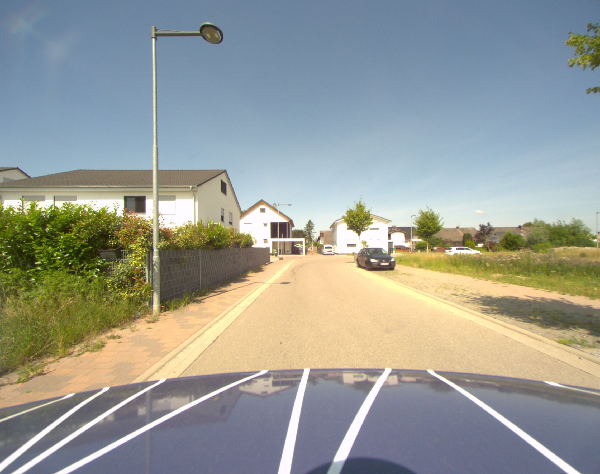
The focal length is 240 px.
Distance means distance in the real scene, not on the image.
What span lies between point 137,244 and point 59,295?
153 cm

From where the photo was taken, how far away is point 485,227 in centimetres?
6559

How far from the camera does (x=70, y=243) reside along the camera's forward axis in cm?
528

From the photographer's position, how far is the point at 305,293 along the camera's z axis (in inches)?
335

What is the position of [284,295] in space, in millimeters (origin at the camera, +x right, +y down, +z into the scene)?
(-531, 2038, 8229)

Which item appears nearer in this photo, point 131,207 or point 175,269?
point 175,269

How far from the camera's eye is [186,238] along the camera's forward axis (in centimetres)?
677

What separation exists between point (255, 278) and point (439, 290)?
28.0 feet

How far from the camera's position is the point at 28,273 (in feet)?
17.5

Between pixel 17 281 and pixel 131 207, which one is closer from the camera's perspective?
pixel 17 281

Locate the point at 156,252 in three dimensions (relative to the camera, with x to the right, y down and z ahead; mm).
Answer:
(-3114, 356, 5341)

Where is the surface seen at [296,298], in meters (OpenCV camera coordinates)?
(-0.10, 2.00, 7.76)

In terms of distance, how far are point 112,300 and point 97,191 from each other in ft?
55.1

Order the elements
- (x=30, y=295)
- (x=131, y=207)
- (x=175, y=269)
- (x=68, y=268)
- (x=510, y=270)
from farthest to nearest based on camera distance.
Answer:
(x=131, y=207) > (x=510, y=270) > (x=175, y=269) > (x=68, y=268) > (x=30, y=295)

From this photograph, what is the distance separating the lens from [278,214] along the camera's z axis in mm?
42806

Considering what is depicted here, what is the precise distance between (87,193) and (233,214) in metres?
12.5

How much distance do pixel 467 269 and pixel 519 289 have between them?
20.9 feet

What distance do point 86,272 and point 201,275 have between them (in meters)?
3.37

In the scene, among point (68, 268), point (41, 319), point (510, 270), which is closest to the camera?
point (41, 319)

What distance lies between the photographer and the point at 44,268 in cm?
537

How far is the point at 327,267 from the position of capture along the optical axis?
19194mm

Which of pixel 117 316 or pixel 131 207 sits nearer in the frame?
pixel 117 316

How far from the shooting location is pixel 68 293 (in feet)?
15.3
